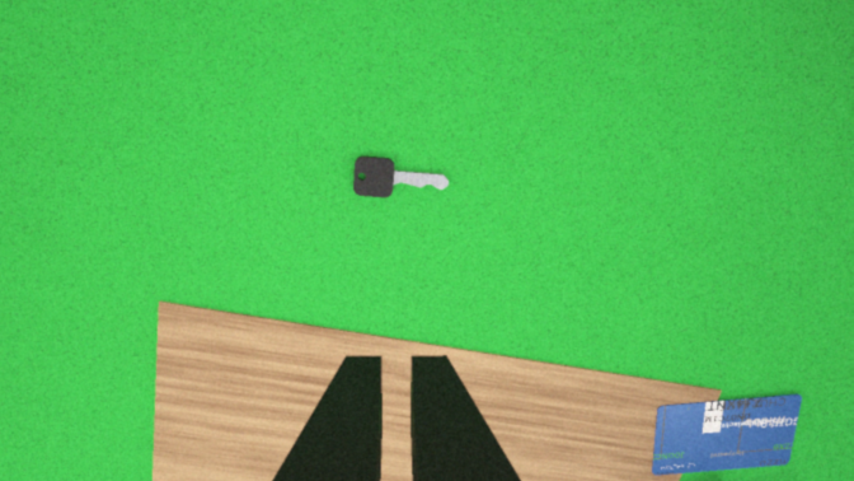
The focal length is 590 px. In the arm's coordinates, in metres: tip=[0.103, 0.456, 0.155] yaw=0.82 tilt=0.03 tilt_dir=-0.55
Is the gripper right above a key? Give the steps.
Key: at (388, 177)
Spot straight below the gripper: (394, 154)
Gap right in the picture: about -0.003 m
Gap up in the picture: about -0.011 m
Picture right, in the arm's axes = (cos(yaw), sin(yaw)) = (cos(0.82), sin(0.82)) = (0.682, 0.731)
Picture up, in the arm's axes = (-sin(yaw), cos(yaw)) = (-0.731, 0.682)
Move = gap right * picture right + gap up * picture up = -0.003 * (0.682, 0.731) + (-0.011) * (-0.731, 0.682) = (0.006, -0.010) m
Goal = tip + move = (0.103, 0.456) + (0.006, -0.010) = (0.109, 0.446) m
Distance to move = sqrt(0.006^2 + (-0.010)^2) = 0.012 m
Lined up (within 0.02 m)? 0.012 < 0.02, so yes
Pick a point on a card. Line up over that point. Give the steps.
Card: at (725, 434)
Spot straight below the gripper: (394, 154)
Gap right in the picture: about 0.205 m
Gap up in the picture: about -0.175 m
Picture right, in the arm's axes = (cos(yaw), sin(yaw)) = (cos(0.82), sin(0.82)) = (0.682, 0.731)
Picture up, in the arm's axes = (-sin(yaw), cos(yaw)) = (-0.731, 0.682)
Move = gap right * picture right + gap up * picture up = 0.205 * (0.682, 0.731) + (-0.175) * (-0.731, 0.682) = (0.268, 0.031) m
Goal = tip + move = (0.103, 0.456) + (0.268, 0.031) = (0.371, 0.487) m
Distance to move = sqrt(0.268^2 + 0.031^2) = 0.270 m
Lined up already (within 0.02 m)? 0.270 >= 0.02, so no
